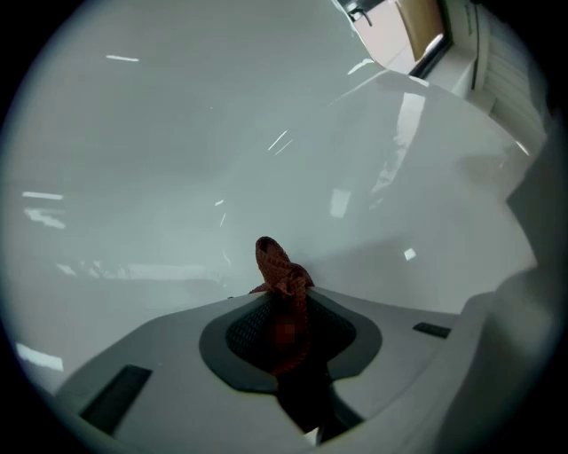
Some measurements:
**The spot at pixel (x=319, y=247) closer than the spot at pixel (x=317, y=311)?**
No.

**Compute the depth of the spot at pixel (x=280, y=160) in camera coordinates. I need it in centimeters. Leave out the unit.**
19

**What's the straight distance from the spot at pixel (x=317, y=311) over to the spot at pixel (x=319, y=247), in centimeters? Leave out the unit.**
10

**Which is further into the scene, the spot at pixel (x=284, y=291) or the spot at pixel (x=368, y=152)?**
spot at pixel (x=368, y=152)

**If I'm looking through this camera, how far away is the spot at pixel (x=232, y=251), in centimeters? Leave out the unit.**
19

